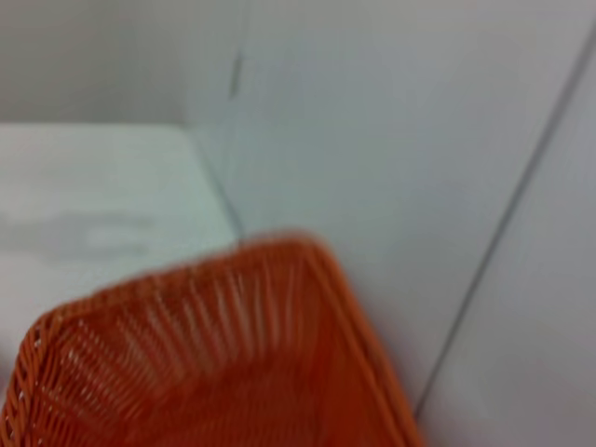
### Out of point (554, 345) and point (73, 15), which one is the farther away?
Point (73, 15).

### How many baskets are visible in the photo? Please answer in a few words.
Only one basket.

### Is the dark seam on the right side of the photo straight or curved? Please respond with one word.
Straight.

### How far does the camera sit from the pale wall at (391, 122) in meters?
Around 0.348m.

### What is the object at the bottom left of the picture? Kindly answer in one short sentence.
It is a reddish-orange woven basket.

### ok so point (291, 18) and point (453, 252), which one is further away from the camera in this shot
Point (291, 18).

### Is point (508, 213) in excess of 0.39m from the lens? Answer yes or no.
No.

